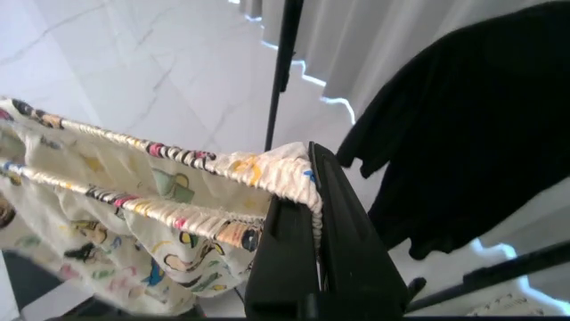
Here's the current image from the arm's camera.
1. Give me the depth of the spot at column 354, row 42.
Maybe 129.1 centimeters.
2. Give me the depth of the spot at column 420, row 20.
Maybe 102.1 centimeters.
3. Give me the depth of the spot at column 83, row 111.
Maybe 122.0 centimeters.
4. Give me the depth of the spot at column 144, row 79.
Maybe 138.3 centimeters.
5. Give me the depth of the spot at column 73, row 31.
Maybe 147.5 centimeters.
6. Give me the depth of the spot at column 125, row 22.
Maybe 158.6 centimeters.
